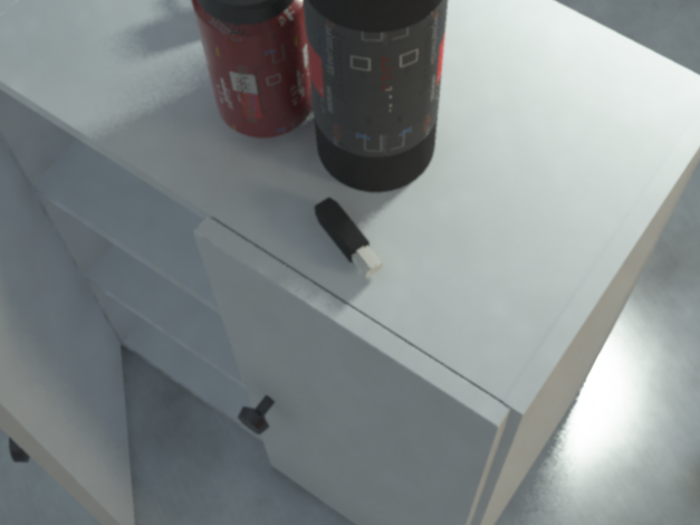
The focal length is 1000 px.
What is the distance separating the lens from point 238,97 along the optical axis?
60.6 centimetres

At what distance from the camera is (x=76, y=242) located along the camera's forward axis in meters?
0.93

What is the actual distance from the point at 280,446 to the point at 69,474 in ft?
0.70

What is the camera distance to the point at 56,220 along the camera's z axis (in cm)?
88.6

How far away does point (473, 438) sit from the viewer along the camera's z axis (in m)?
0.59

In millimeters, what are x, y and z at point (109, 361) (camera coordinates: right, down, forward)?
(-248, 102, 1054)

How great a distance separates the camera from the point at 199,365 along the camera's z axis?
1.10 metres

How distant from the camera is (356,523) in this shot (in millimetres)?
1022

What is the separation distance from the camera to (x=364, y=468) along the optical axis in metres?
0.82

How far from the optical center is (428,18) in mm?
499

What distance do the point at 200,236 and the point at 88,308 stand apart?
0.42 meters

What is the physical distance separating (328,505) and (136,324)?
0.963 feet

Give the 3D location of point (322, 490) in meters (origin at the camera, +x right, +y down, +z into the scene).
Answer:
(-0.028, 0.227, 1.001)

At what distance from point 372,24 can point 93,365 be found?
23.01 inches

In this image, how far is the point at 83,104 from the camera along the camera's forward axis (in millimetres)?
663

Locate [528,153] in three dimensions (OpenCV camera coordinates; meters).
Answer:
(0.114, -0.070, 0.637)
